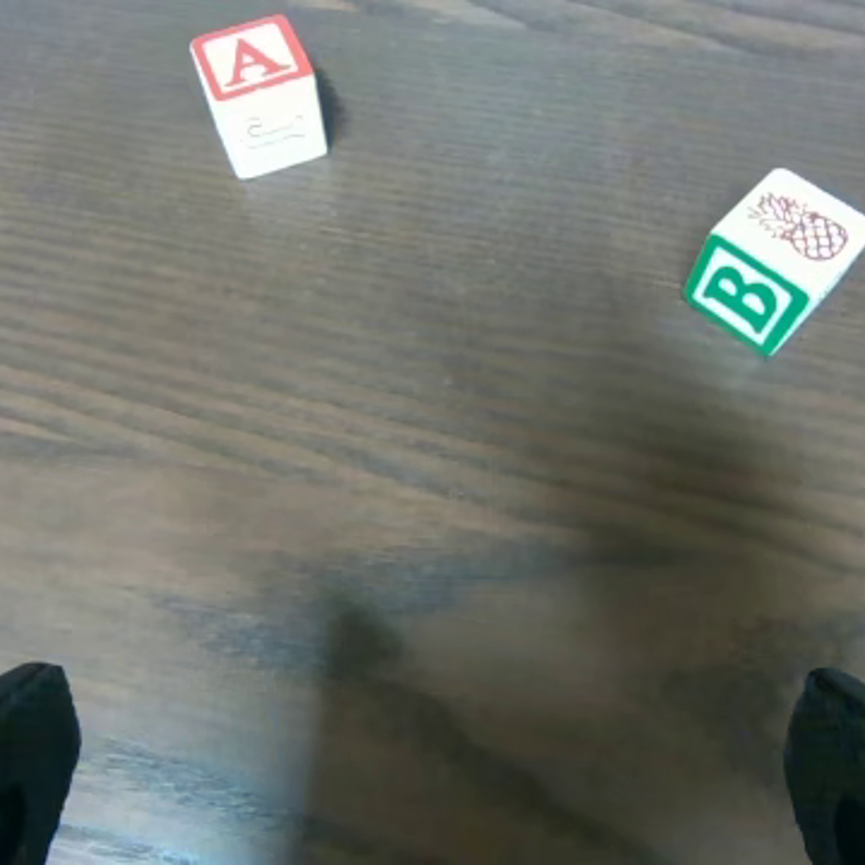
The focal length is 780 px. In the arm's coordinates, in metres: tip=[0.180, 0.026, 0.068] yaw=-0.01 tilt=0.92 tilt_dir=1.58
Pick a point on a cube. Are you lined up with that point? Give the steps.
Cube: at (789, 239)
Where the gripper would land if lowered vertically: (425, 759)
Offset right in the image ≈ 0.089 m
Offset up in the image ≈ 0.118 m
Image right, in the arm's axes = (cos(yaw), sin(yaw)) = (cos(-0.01), sin(-0.01)) = (1.000, -0.010)
Image up, in the arm's axes = (-sin(yaw), cos(yaw)) = (0.010, 1.000)
Move = offset right * image right + offset up * image up = 0.089 * (1.000, -0.010) + 0.118 * (0.010, 1.000) = (0.090, 0.117) m
New position = tip + move = (0.180, 0.026) + (0.090, 0.117) = (0.270, 0.143) m
Length of the move = sqrt(0.090^2 + 0.117^2) = 0.148 m
Lined up (within 0.02 m)? 0.148 >= 0.02, so no
